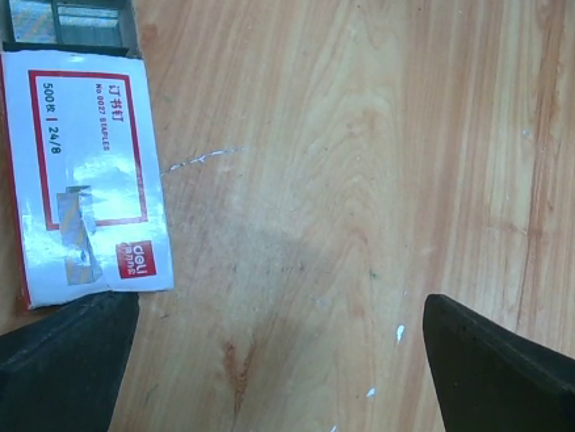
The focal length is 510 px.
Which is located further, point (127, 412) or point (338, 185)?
point (338, 185)

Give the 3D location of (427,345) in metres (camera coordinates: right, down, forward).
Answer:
(0.039, 0.036, 0.143)

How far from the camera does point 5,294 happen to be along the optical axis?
13.5 cm

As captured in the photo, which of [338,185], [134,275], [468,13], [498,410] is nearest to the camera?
[498,410]

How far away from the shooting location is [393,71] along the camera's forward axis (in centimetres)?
21.8

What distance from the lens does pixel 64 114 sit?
13.7 centimetres

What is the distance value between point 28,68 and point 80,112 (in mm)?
17

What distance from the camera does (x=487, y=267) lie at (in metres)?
0.23

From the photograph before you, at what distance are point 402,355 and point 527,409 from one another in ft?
0.39

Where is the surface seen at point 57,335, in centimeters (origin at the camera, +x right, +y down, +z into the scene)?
(-4.7, 2.4, 10.1)

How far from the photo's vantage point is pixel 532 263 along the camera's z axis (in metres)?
0.25

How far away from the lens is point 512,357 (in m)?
0.09

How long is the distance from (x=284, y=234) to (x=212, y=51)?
0.07 meters

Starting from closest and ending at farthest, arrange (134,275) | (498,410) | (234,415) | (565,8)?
1. (498,410)
2. (134,275)
3. (234,415)
4. (565,8)

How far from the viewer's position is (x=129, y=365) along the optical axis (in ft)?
0.49

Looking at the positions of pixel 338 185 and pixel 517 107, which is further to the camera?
pixel 517 107

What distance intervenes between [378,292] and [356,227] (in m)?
0.03

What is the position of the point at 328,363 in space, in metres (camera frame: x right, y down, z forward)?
(0.015, 0.053, 0.183)

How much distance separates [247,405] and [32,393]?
87mm

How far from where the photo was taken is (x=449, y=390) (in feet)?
0.41

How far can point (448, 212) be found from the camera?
22.3cm

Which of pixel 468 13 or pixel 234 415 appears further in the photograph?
pixel 468 13
